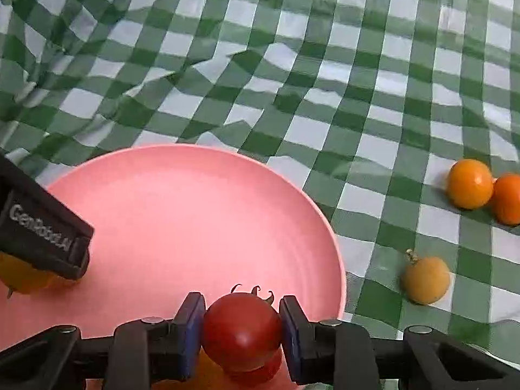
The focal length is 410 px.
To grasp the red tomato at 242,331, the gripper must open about 2.6 centimetres.
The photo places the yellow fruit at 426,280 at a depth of 21.6 centimetres.
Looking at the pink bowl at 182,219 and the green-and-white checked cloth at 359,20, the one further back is the green-and-white checked cloth.
